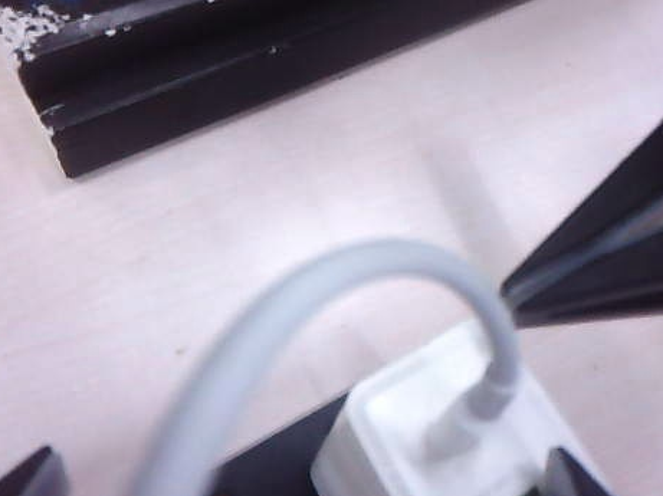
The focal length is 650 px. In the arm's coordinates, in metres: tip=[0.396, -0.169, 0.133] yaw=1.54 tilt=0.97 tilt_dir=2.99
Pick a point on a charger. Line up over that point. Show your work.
Charger: at (447, 455)
Going straight down, the gripper lands at: (270, 483)
Gap right in the picture ≈ 0.024 m
Gap up in the picture ≈ 0.002 m
Picture right, in the arm's axes = (cos(yaw), sin(yaw)) = (cos(1.54), sin(1.54)) = (0.031, 1.000)
Picture up, in the arm's axes = (-sin(yaw), cos(yaw)) = (-1.000, 0.031)
Move = gap right × picture right + gap up × picture up = 0.024 × (0.031, 1.000) + 0.002 × (-1.000, 0.031) = (-0.001, 0.024) m
New position = tip + move = (0.396, -0.169) + (-0.001, 0.024) = (0.395, -0.145) m
Length of the move = √((-0.001)² + 0.024²) = 0.024 m
Already lined up (within 0.02 m)? 0.024 ≥ 0.02, so no
